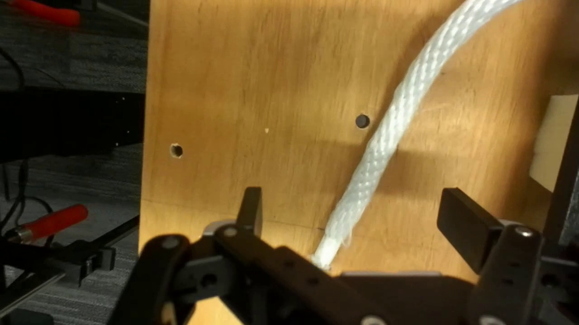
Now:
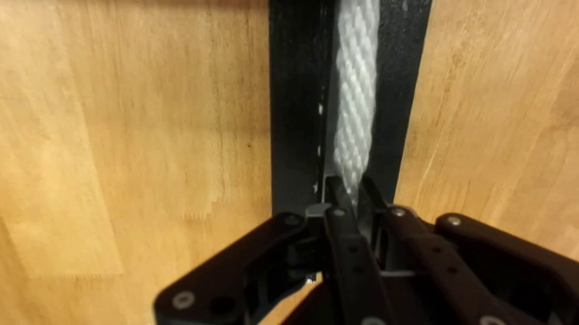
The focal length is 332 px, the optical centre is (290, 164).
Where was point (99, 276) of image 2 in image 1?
out of view
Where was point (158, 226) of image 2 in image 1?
out of view
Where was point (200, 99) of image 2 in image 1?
out of view
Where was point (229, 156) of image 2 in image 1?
out of view
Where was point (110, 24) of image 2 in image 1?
out of view
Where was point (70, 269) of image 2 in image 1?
out of view
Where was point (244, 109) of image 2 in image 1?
out of view
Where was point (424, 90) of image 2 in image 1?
out of view
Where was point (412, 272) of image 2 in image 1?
on the gripper
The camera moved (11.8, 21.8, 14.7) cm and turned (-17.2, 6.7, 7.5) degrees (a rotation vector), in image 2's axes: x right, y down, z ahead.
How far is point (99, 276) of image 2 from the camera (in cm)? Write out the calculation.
In image 1: out of view, so can't triangulate
Depth ≈ 27.5 cm
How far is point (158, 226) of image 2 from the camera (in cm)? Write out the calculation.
In image 1: out of view, so can't triangulate
Depth ≈ 25.3 cm
